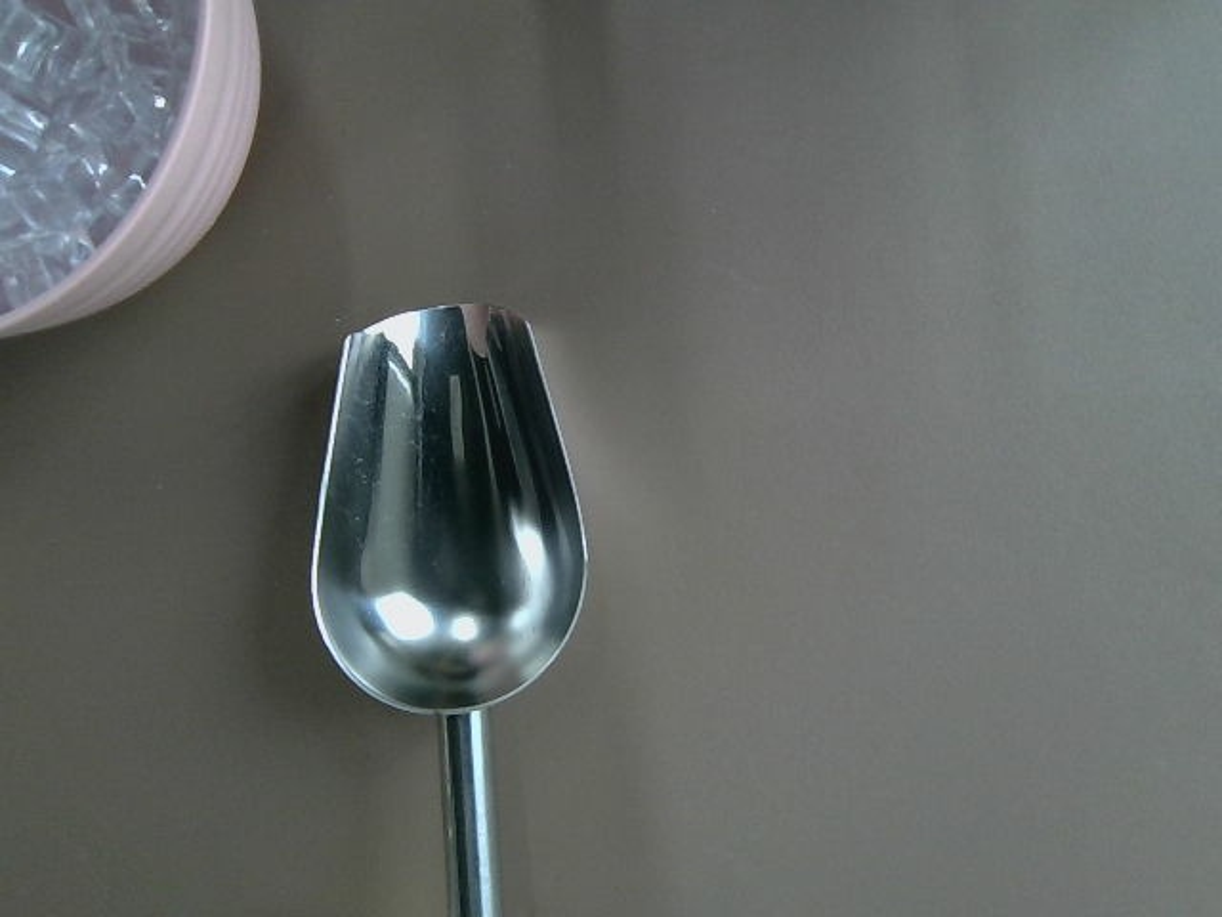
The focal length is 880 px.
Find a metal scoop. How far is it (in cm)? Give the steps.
Location: (447, 539)
Edge pixels: (316, 611), (577, 611)
Span in pixels = 577 − 316 = 261 px
True span ≈ 9.3 cm
Depth = focal length × true span ÷ span in pixels = 880 × 9.3 ÷ 261 = 31.4 cm
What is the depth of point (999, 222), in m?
0.321
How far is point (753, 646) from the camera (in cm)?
33.5
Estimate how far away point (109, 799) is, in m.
0.362
